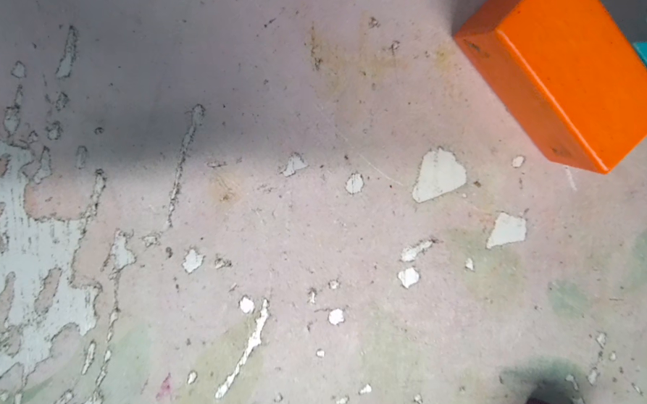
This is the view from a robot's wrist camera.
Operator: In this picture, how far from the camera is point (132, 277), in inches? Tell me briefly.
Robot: 6.7in.
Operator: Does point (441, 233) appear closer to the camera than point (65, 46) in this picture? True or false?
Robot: False.
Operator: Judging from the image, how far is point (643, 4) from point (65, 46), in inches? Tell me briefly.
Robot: 7.9in
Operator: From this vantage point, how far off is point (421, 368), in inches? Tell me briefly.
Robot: Close to 7.8in.
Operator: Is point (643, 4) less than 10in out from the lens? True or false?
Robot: True.
